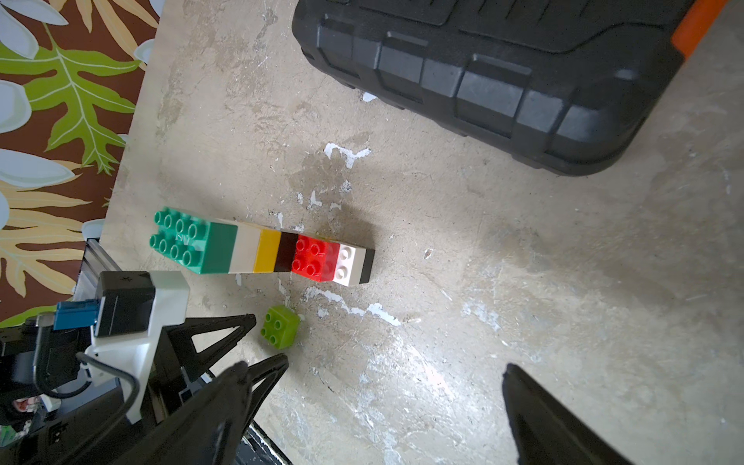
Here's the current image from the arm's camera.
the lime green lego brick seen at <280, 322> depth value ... 276 millimeters
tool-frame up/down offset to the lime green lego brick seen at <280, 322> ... 116 millimeters down
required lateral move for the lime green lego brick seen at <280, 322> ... left
